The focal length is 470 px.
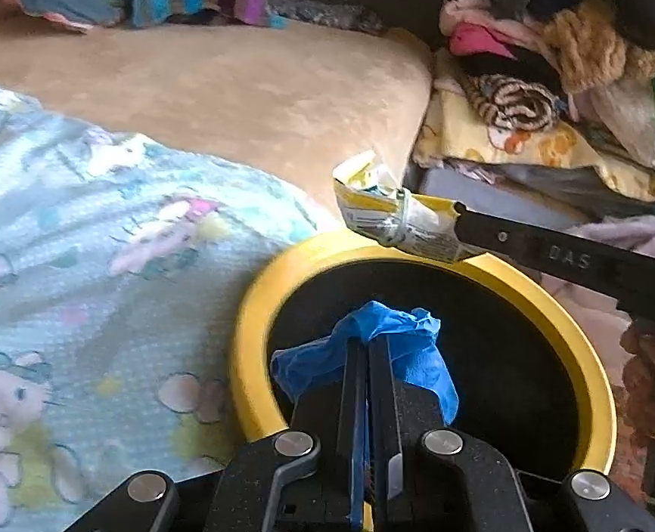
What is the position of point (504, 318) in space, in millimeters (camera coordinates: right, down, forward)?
(153, 47, 383)

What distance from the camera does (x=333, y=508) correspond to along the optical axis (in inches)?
2.67

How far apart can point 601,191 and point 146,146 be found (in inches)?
37.34

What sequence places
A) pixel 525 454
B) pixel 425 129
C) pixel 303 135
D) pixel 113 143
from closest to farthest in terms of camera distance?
pixel 525 454 < pixel 113 143 < pixel 303 135 < pixel 425 129

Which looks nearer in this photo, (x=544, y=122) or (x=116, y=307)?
(x=116, y=307)

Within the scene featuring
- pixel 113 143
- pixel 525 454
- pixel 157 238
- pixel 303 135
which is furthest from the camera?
pixel 303 135

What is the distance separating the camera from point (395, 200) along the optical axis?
25.2cm

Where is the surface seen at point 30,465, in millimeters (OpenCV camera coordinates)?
(-165, 111, 201)

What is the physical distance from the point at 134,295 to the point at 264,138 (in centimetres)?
31.9

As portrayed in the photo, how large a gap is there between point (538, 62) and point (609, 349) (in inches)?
25.47

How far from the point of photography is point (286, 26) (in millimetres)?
1136

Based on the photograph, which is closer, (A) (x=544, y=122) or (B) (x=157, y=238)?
(B) (x=157, y=238)

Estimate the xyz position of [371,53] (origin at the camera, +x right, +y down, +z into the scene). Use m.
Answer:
(0.102, -0.515, 1.044)

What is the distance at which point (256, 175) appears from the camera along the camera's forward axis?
19.17 inches

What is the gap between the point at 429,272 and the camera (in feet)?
1.293

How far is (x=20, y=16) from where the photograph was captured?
1.007 m

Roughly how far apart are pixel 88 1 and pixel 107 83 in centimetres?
40.3

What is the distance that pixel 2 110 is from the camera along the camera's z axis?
481 mm

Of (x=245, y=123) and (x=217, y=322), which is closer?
(x=217, y=322)

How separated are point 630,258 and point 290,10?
1400mm

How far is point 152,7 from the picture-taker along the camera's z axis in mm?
936

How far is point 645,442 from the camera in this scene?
0.561 ft

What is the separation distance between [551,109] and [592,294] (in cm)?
43.0
